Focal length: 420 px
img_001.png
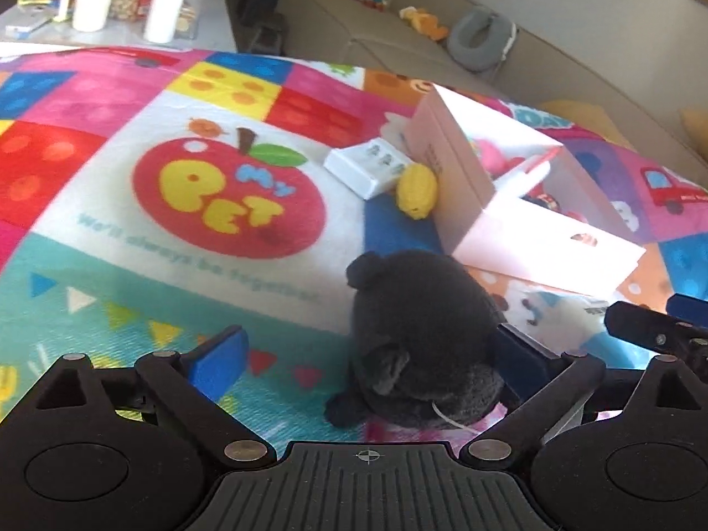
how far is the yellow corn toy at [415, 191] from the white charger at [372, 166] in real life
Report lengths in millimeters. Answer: 44
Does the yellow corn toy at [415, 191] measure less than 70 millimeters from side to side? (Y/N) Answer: Y
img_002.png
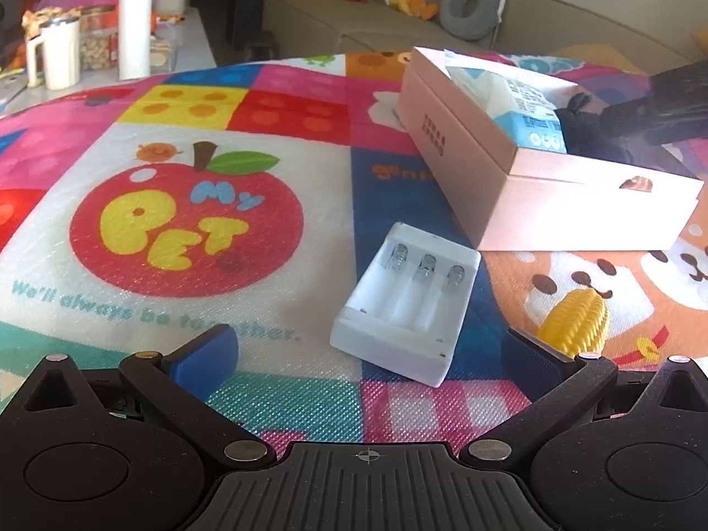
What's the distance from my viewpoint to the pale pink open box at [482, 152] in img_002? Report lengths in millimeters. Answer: 225
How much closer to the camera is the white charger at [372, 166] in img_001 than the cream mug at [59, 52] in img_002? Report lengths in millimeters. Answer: 231
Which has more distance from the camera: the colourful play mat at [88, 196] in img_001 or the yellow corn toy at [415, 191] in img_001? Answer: yellow corn toy
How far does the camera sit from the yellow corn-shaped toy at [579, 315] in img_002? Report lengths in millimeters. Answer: 160
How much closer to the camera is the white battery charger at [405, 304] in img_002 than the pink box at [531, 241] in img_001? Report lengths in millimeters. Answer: 130
